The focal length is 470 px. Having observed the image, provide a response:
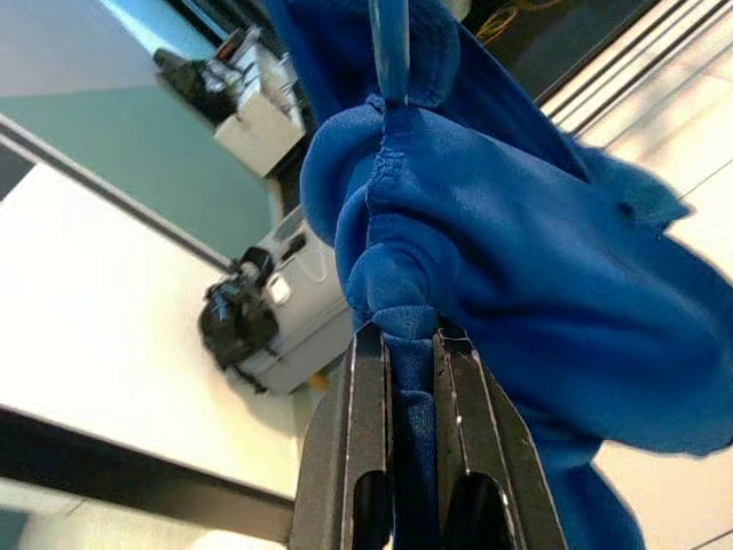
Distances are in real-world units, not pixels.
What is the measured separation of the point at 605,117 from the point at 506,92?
128.7cm

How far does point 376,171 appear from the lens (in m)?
0.109

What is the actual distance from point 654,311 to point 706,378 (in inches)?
0.98

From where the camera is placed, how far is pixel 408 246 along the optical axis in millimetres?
103

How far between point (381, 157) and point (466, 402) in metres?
0.062

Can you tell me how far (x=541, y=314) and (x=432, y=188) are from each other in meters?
0.044

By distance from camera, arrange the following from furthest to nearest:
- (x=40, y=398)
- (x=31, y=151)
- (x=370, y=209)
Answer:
(x=31, y=151), (x=40, y=398), (x=370, y=209)

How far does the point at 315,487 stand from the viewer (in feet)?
0.215

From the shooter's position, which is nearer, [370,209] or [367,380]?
[367,380]

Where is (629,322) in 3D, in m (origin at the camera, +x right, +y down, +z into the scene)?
(0.068, 0.013, 0.121)

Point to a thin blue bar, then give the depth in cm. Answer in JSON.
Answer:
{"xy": [391, 47], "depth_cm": 11.2}

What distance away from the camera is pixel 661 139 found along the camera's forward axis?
110.1 centimetres

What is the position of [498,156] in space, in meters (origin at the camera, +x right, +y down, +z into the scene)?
(0.034, -0.031, 0.121)

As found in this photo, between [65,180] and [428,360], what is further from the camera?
[65,180]

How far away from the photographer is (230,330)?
1.091m

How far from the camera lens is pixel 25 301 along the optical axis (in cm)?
93.0

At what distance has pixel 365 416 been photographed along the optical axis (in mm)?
72

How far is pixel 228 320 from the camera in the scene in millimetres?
1095
